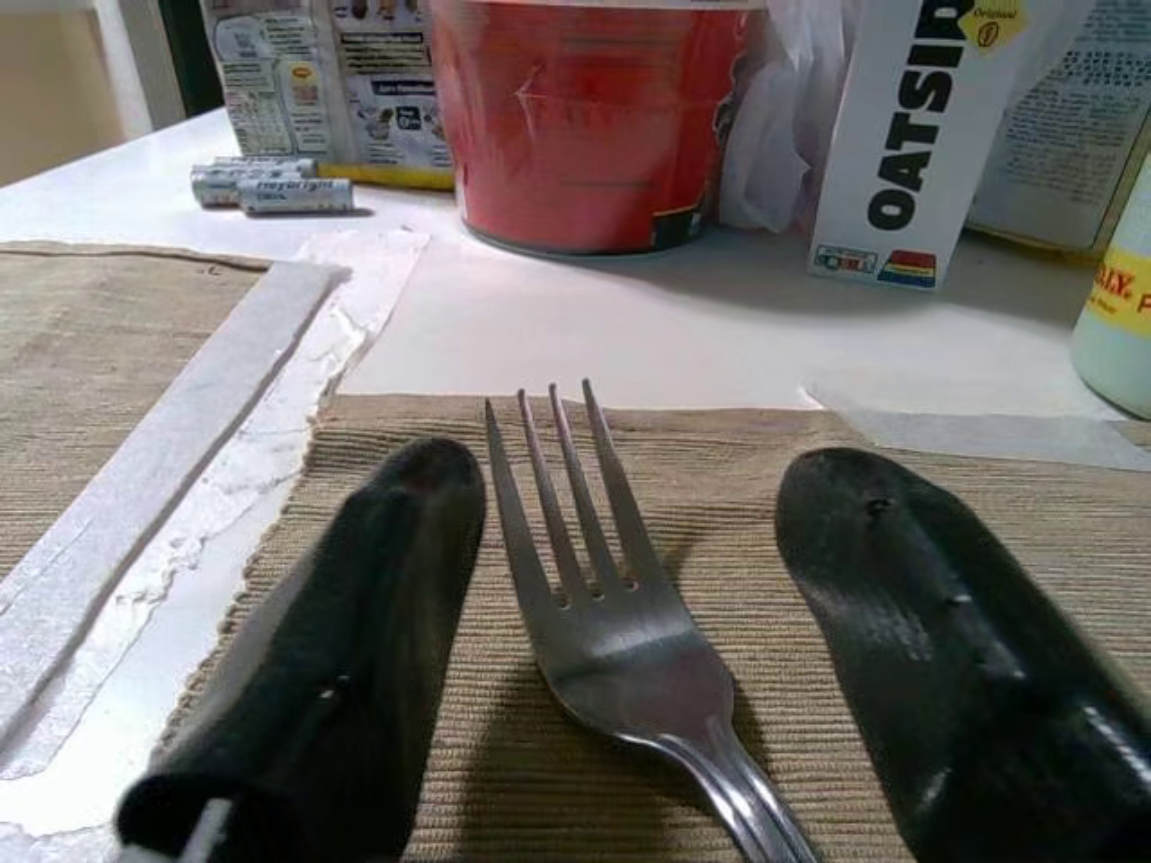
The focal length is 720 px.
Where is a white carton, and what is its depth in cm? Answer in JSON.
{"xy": [932, 71], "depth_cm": 21.4}
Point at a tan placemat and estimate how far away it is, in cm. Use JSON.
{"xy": [526, 786], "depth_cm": 9.6}
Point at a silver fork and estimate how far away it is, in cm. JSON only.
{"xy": [630, 666], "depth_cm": 11.1}
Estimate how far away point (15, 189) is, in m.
0.322
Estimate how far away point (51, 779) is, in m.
0.095
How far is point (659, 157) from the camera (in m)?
0.257
